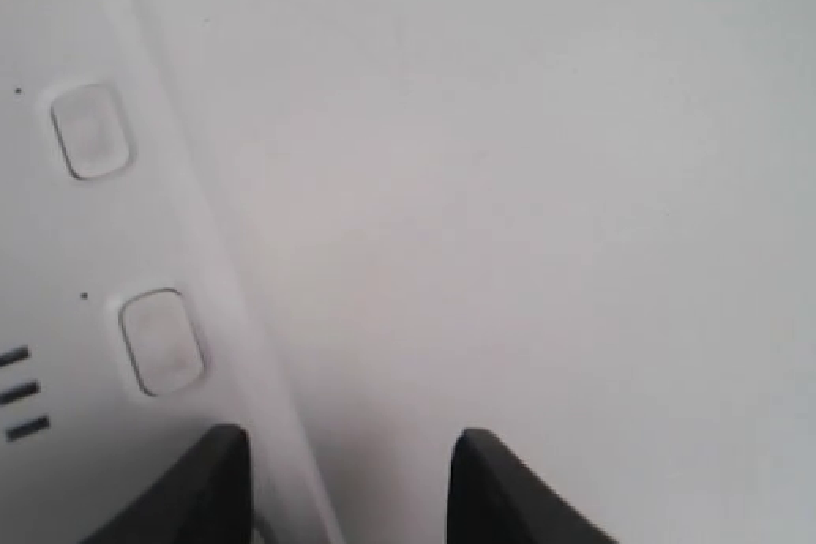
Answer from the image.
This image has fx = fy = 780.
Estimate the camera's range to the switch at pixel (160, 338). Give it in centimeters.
I'd say 13.5 cm.
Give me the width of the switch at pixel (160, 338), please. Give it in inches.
I'd say 0.4 in.
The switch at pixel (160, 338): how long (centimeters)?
I'd guess 1.8 cm.
